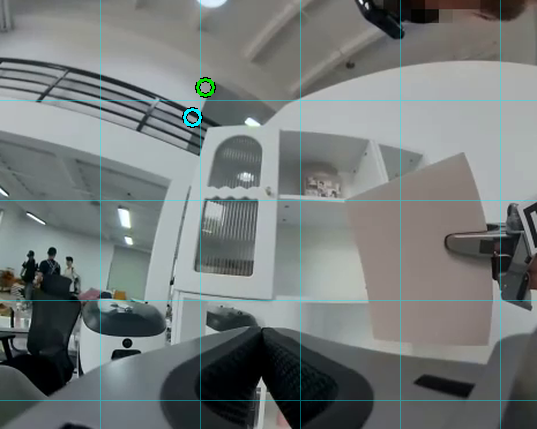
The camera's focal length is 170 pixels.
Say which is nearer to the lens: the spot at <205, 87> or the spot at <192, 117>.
spot at <192, 117>
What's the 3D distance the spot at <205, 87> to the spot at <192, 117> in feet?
3.7
